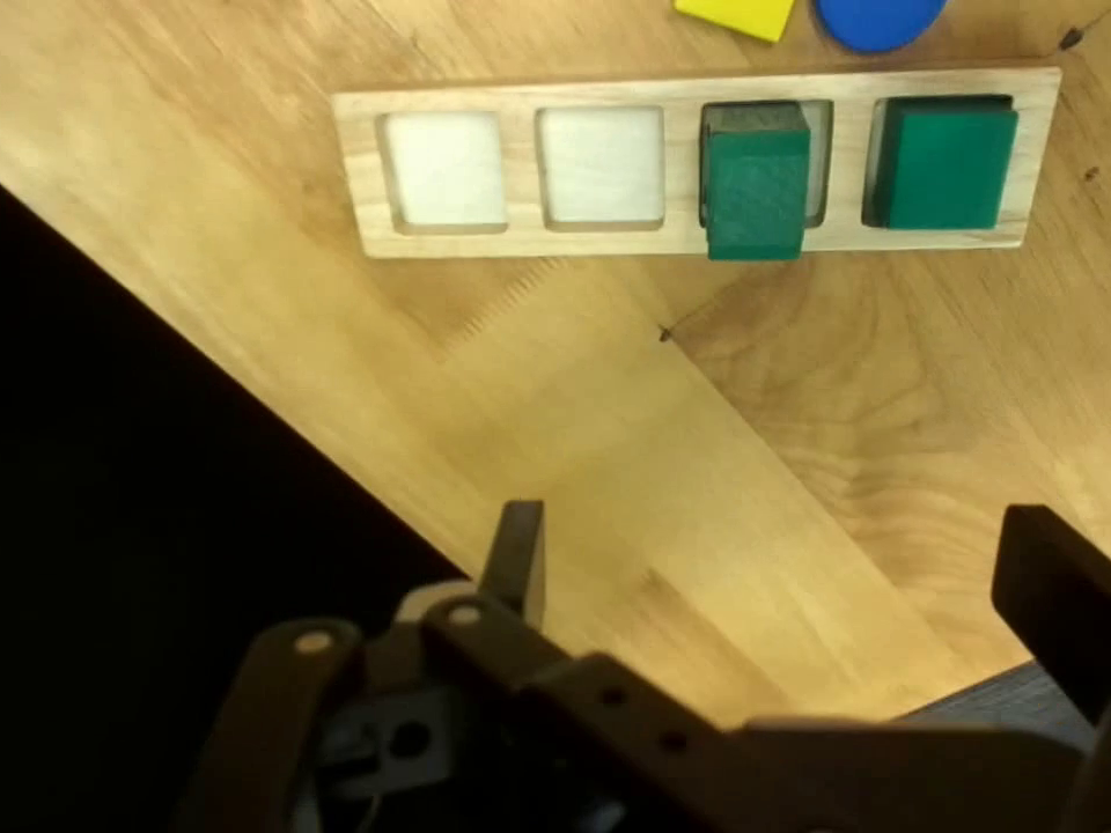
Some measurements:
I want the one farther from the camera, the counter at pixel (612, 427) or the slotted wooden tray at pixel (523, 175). The farther one is the counter.
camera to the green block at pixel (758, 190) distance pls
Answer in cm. Somewhere near 23.1 cm.
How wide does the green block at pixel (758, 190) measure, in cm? It measures about 2.8 cm.
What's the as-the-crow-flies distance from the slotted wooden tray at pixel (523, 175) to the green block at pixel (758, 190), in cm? The distance is about 8.0 cm.
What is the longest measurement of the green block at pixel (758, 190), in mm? Approximately 43 mm.
